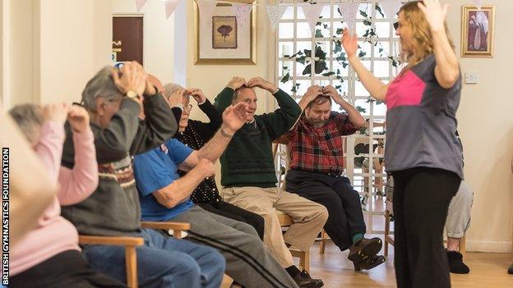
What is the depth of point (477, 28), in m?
5.469
